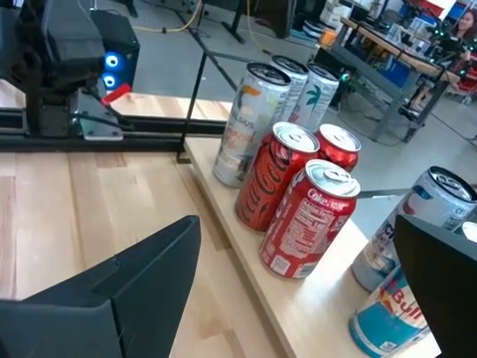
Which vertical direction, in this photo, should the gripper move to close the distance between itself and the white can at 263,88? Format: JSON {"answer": "up"}
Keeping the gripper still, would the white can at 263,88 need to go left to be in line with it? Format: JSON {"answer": false}
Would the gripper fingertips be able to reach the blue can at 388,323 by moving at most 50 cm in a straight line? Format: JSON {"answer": true}
